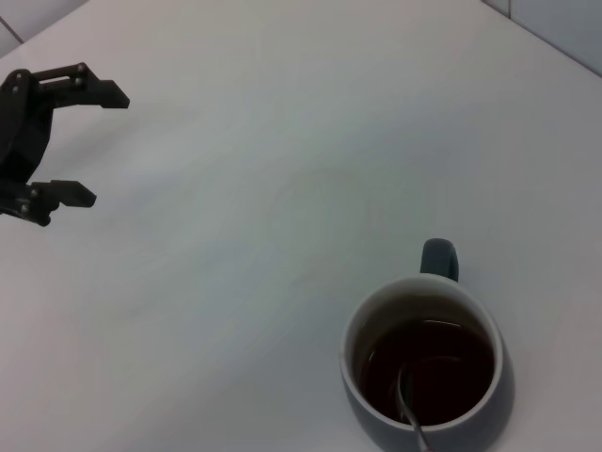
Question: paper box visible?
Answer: no

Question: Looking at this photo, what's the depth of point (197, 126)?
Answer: 20.4 inches

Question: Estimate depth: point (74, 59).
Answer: 24.4 inches

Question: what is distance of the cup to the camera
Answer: 13.6 inches

